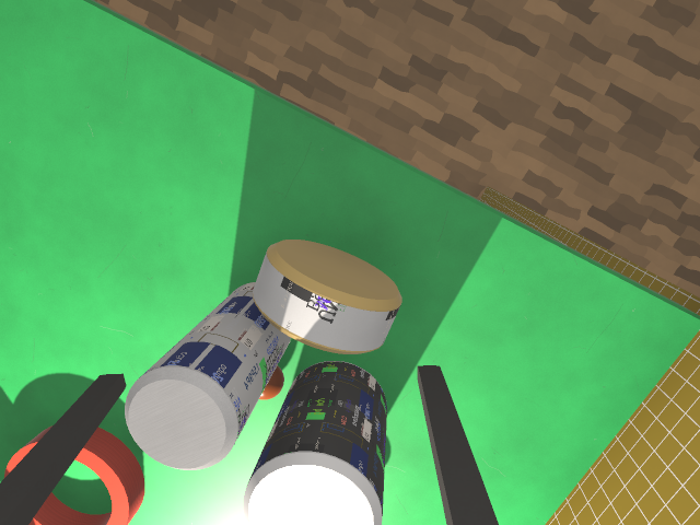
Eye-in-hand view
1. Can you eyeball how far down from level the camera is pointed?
74°.
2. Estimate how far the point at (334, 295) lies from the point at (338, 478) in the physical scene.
9.1 cm.
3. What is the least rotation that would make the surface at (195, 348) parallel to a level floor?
90°.
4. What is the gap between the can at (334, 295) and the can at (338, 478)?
3.9 cm.
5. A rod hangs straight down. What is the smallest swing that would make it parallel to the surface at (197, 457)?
90°.
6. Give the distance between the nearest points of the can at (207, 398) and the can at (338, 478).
2.3 cm.
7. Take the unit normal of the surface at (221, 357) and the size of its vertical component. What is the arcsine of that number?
0°.
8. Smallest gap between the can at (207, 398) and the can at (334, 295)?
0.7 cm.
